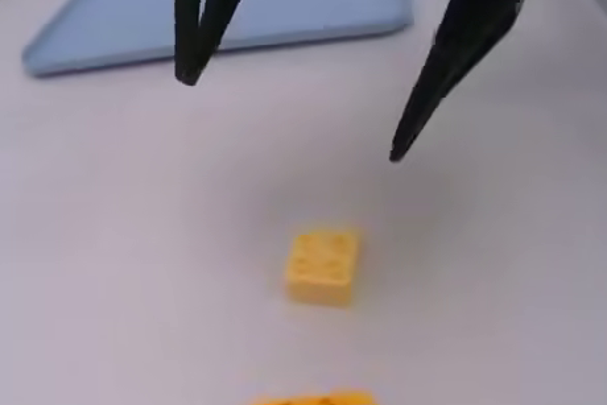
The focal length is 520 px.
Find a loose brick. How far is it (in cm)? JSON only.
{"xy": [323, 268], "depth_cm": 24.7}
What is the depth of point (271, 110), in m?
0.387
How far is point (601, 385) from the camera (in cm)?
20.9
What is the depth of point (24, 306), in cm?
29.0
